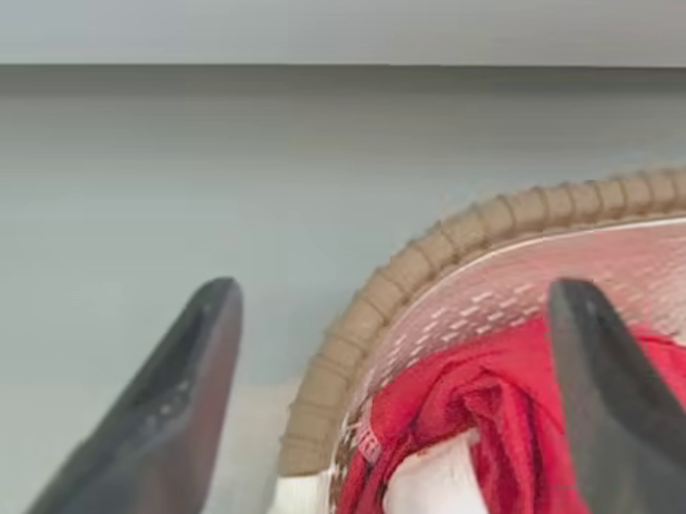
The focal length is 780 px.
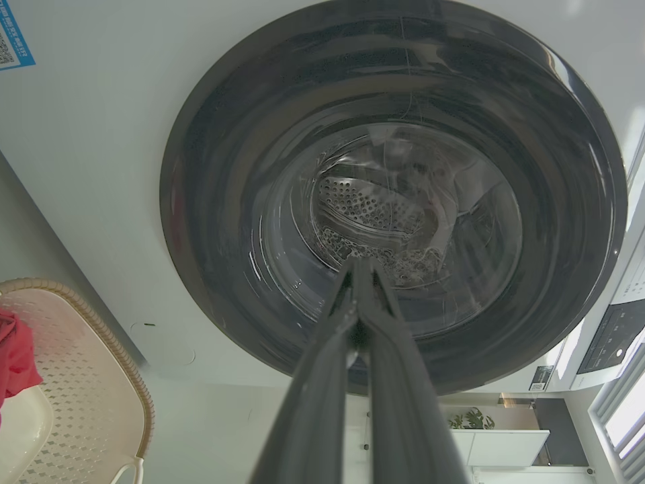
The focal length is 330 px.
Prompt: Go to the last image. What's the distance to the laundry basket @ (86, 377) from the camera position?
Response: 416 mm

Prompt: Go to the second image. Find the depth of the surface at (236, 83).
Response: 293 mm

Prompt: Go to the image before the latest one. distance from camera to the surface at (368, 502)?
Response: 203 mm

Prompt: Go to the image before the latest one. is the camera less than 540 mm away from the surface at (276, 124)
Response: yes

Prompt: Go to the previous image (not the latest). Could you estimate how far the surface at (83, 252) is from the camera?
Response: 296 mm

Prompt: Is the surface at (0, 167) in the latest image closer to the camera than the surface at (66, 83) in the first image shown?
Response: no

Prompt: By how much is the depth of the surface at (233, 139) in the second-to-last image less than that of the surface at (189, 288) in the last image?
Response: 78 mm

